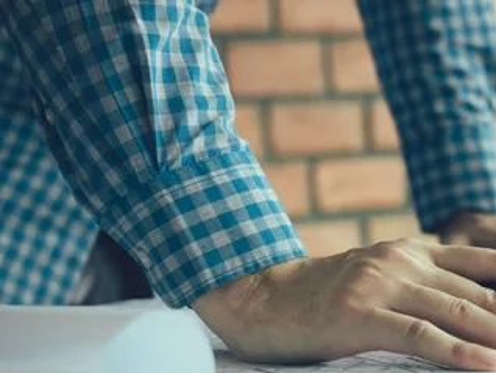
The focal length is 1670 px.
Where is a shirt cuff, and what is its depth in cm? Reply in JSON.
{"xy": [205, 227], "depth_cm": 117.3}
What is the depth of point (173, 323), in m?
0.883
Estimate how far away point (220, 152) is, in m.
1.191
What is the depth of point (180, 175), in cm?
117.8
